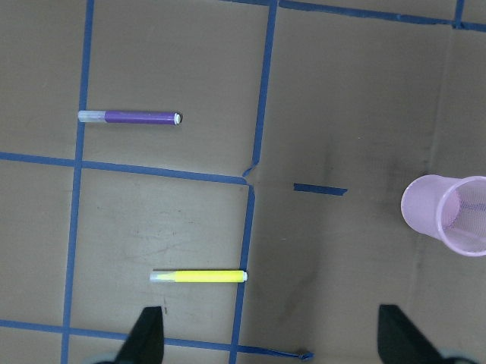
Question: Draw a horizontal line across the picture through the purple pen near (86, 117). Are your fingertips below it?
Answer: yes

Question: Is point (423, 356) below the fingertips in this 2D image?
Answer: yes

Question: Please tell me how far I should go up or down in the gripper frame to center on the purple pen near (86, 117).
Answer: up 4.4 inches

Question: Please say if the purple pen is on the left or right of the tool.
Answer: left

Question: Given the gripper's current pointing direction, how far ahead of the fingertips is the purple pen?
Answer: ~12.5 inches

